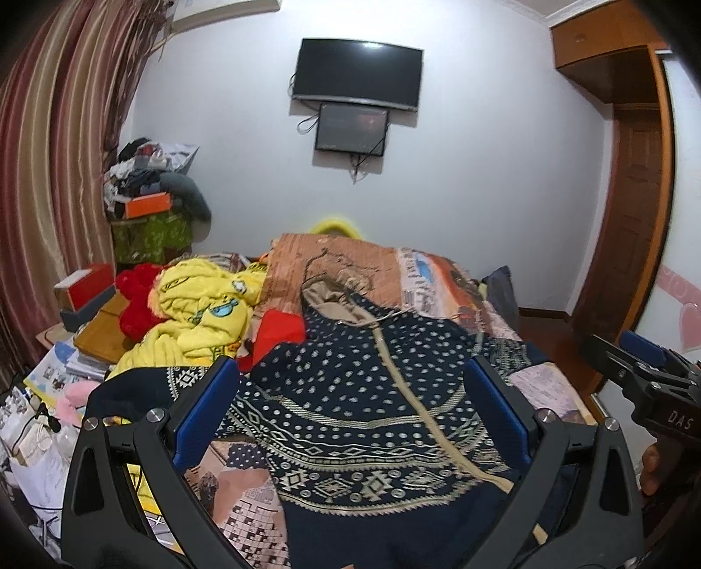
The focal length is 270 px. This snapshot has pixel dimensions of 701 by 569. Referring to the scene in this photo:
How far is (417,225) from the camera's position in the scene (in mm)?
1626

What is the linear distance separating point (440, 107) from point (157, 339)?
5.661ft

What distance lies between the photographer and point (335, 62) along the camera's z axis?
1156mm

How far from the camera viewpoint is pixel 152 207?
3.693 feet

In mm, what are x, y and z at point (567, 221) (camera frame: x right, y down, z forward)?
(1666, -468, 1554)

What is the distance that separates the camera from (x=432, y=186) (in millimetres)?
1521

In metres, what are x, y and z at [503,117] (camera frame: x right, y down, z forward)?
(0.980, -1.067, 1.300)

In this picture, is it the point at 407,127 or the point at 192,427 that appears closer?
the point at 192,427

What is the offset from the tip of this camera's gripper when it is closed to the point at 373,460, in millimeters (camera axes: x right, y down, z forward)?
(26, 176, 138)

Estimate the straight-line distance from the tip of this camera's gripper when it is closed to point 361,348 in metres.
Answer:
0.375

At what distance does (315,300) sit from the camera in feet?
2.403

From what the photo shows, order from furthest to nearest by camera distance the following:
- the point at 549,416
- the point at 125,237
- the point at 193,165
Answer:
the point at 193,165
the point at 125,237
the point at 549,416

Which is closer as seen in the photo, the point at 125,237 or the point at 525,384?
the point at 525,384

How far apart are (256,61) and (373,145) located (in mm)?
970

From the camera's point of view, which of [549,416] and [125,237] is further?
[125,237]

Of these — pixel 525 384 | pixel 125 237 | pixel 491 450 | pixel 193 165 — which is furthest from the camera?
pixel 193 165

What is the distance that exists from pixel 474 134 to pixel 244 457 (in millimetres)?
1828

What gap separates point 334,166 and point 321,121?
0.938 ft

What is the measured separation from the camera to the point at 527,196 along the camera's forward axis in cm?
150.6

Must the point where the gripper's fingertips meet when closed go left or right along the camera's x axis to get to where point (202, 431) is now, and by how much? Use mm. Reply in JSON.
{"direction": "left", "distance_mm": 50}

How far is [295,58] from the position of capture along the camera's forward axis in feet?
3.920

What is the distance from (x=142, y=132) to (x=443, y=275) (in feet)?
7.289

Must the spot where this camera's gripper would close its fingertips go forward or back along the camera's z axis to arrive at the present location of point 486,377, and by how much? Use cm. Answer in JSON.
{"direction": "back", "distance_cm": 4.0}

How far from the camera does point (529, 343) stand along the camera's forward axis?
560 mm

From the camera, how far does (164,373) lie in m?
0.363

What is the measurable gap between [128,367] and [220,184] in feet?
4.867

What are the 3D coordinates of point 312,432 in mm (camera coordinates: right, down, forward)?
(-56, 216, 341)
